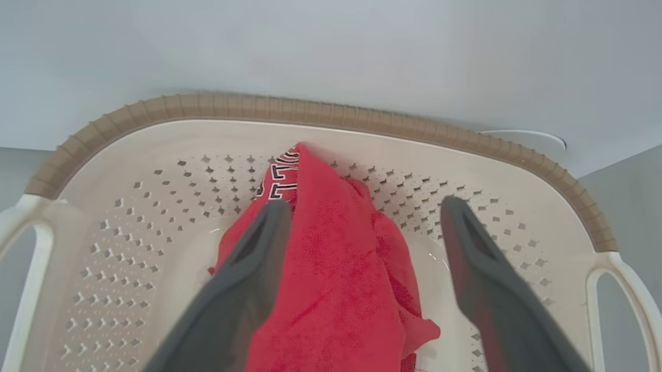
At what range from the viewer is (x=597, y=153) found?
25.6 centimetres

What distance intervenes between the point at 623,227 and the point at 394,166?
34.2 centimetres

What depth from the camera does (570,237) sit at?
0.637ft

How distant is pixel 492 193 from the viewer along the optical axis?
21.8 cm

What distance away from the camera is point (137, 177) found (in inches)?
8.66

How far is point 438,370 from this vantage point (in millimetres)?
289

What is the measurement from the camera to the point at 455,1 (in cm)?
11.9

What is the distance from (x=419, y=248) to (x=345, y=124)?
147 millimetres

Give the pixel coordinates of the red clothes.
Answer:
(332, 297)

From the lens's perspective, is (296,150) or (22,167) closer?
(296,150)

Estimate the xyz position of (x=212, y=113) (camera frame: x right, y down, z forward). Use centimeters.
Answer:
(-6.0, -3.7, 19.7)

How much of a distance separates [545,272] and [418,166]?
94 millimetres

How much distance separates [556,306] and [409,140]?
125mm

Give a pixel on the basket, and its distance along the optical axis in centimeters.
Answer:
[332,109], 20.0 centimeters

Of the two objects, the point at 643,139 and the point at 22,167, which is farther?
the point at 22,167

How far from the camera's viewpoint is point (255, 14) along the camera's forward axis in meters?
0.134

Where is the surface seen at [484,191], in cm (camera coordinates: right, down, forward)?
(9.2, 0.4, 22.0)

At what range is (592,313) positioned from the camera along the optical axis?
19.0cm
